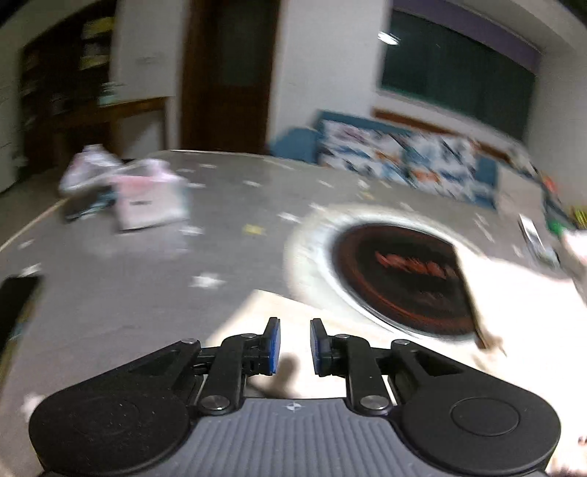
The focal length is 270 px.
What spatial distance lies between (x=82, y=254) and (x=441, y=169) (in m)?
2.025

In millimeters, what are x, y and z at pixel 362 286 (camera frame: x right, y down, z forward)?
(63, 26, 253)

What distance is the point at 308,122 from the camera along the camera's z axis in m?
1.917

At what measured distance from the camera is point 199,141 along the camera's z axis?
7.602 ft

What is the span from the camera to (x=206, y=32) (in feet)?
5.693

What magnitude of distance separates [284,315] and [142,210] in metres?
0.218

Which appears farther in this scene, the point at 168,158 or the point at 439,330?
the point at 168,158

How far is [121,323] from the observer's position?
182 mm

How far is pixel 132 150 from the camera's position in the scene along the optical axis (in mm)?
2125

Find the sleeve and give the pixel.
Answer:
(263,312)

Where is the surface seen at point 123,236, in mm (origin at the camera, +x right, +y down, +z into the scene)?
(-205, -26, 278)

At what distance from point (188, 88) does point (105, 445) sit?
2.514 meters

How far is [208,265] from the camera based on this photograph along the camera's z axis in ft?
0.826

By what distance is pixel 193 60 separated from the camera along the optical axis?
176.0 cm

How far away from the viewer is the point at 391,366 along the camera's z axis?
0.090m

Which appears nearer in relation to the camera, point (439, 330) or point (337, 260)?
point (439, 330)

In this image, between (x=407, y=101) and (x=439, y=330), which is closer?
(x=439, y=330)

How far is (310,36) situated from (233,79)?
82.3cm
